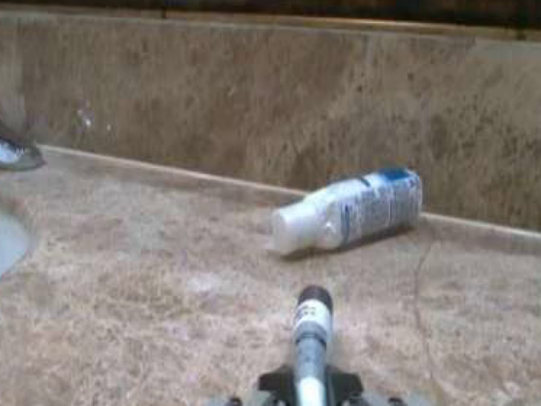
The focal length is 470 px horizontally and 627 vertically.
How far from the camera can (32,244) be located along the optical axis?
0.377 m

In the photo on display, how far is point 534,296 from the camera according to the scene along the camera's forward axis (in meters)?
0.318

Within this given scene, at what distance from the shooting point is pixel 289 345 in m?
0.265

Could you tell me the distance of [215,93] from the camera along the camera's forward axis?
1.664 ft

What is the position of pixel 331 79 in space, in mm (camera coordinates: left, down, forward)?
(-58, -88, 457)

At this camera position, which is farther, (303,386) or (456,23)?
(456,23)

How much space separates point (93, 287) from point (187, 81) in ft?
0.807

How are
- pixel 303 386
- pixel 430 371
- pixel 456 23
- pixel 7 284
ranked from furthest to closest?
1. pixel 456 23
2. pixel 7 284
3. pixel 430 371
4. pixel 303 386

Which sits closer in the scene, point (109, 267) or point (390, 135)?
point (109, 267)

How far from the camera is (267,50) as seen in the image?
477 mm

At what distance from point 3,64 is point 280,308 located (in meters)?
0.501

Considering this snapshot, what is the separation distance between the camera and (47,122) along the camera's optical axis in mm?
604

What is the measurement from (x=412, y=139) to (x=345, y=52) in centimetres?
8.7

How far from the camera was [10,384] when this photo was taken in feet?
0.766

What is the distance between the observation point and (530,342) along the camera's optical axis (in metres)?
0.273

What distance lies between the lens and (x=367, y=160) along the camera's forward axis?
1.502 ft

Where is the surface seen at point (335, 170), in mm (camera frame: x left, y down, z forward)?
(-65, -23, 472)

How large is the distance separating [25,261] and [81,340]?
0.370 feet

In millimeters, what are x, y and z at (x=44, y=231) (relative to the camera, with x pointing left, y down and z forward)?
(186, 18, 393)

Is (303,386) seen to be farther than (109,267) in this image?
No

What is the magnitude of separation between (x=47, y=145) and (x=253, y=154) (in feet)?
0.937

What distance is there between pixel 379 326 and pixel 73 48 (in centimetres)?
45.4

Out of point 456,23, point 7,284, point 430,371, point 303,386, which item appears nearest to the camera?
point 303,386
